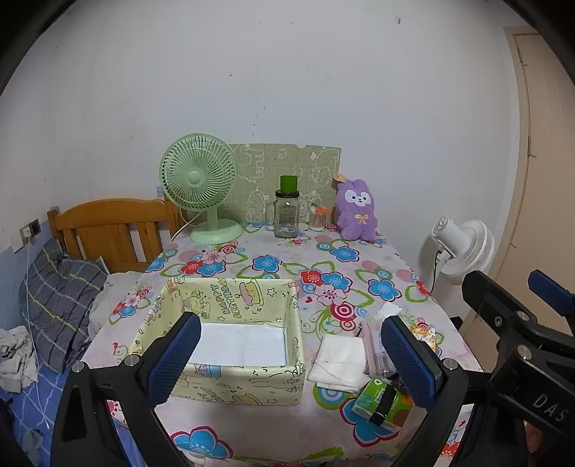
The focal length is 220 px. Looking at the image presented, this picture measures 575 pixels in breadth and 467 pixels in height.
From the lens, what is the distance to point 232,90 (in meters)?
0.58

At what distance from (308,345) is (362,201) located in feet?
1.70

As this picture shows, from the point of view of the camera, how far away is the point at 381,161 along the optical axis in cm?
72.1

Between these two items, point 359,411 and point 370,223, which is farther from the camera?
point 370,223

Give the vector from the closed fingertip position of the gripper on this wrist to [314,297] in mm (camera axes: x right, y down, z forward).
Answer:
(52, 59, 313)

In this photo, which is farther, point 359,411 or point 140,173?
point 140,173

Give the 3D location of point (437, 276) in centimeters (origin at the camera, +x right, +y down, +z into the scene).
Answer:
(61.5, 10.3, 77.2)

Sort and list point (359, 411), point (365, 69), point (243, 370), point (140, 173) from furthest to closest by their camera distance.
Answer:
point (140, 173) → point (365, 69) → point (359, 411) → point (243, 370)

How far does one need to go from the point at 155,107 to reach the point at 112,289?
659mm

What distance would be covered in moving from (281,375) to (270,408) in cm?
9.3

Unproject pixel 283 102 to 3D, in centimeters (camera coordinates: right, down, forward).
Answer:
(-2.2, -49.8, 61.7)

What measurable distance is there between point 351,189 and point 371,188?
0.12 m

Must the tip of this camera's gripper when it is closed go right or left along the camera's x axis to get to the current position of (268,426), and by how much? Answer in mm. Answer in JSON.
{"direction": "left", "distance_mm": 26}

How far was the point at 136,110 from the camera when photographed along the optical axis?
56.3 centimetres

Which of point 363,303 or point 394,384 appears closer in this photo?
point 394,384

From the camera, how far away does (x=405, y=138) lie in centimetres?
67.5

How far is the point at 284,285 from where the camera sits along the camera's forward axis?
32.3 centimetres

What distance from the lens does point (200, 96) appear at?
0.58m

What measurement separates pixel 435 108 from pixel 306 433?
105.1 cm

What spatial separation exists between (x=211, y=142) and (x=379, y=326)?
53.7 cm

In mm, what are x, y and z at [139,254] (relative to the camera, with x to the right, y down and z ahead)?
(-681, 16, 835)

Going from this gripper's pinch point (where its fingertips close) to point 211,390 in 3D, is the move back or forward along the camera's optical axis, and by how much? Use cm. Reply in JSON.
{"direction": "forward", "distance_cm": 7.6}

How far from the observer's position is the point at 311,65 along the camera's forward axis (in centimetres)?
54.9

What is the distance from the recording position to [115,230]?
0.75 meters

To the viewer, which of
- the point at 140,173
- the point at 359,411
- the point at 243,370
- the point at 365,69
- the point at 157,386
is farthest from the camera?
the point at 140,173

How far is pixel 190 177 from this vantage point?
49.6 centimetres

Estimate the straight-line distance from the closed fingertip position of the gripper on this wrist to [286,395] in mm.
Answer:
158
